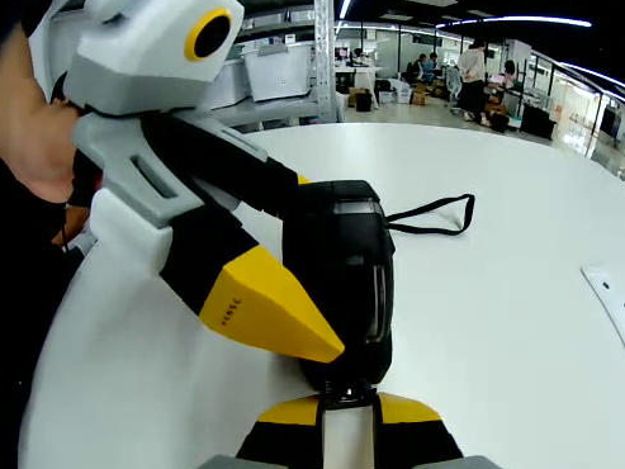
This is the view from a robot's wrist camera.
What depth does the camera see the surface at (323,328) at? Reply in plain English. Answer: That's 85 mm.
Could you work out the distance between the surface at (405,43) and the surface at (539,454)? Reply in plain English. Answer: Best guess: 6338 mm.
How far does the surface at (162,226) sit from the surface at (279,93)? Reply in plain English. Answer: I'd say 1215 mm.
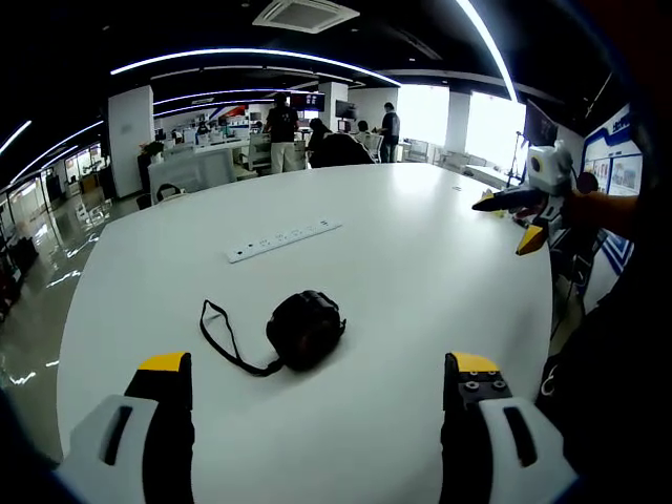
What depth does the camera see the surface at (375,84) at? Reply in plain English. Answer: That's 5309 mm.
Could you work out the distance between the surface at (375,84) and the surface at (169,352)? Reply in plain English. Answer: Best guess: 7645 mm.
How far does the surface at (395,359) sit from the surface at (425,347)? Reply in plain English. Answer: I'd say 52 mm.
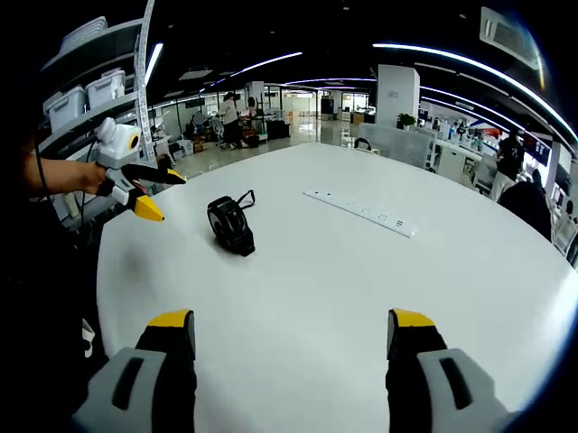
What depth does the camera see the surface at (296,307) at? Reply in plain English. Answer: That's 236 mm.
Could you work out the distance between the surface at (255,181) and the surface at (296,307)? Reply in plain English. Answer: Best guess: 446 mm.
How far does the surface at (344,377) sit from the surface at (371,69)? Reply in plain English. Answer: I'd say 6483 mm.
